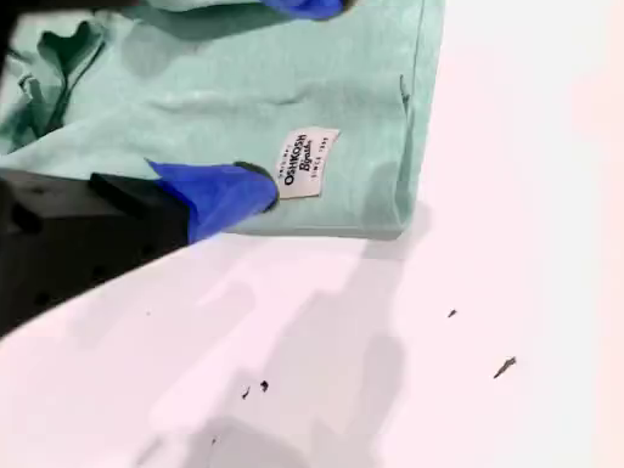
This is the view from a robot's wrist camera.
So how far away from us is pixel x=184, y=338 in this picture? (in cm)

18.9 cm.

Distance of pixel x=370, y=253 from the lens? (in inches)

6.3 in.

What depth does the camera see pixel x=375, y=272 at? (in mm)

157 mm.

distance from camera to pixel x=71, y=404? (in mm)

207 mm.

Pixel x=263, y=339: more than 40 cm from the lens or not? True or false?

False.

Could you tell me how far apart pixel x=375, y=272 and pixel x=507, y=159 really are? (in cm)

5.2 cm.

